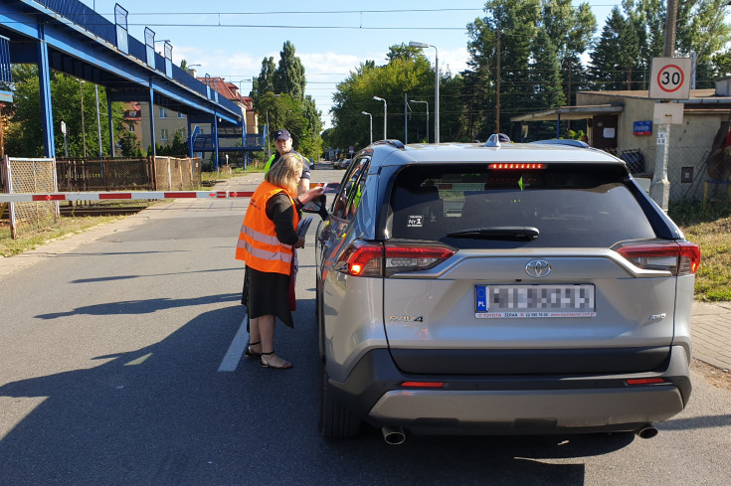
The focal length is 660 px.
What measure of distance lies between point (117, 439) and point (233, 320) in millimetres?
3024

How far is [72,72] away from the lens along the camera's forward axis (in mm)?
27438

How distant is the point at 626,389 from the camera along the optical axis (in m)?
3.00

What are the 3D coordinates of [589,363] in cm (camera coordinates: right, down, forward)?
(101, 54, 299)

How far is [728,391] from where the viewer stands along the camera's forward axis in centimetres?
490

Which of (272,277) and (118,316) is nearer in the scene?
(272,277)

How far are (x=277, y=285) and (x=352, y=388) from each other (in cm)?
208

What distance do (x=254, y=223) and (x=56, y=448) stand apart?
204cm

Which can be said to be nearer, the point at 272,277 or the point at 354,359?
the point at 354,359

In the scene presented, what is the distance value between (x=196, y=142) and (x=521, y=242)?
214ft

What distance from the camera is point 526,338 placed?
2973mm

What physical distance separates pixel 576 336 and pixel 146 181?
26456 mm

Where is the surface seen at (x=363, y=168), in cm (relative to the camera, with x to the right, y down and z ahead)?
(-1, -48, 424)

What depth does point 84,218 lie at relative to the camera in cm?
1955

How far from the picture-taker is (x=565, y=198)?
3246 millimetres

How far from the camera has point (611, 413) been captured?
300 centimetres

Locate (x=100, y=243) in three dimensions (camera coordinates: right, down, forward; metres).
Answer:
(-5.61, 0.00, 14.02)

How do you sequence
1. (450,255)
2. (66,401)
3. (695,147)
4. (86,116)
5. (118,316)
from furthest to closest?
(86,116), (695,147), (118,316), (66,401), (450,255)

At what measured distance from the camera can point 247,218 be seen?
5109 mm

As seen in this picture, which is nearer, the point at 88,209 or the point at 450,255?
the point at 450,255

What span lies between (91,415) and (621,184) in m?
3.54

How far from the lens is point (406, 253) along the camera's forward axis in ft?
9.85

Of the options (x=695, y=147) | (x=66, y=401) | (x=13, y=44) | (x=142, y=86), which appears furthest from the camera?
(x=142, y=86)
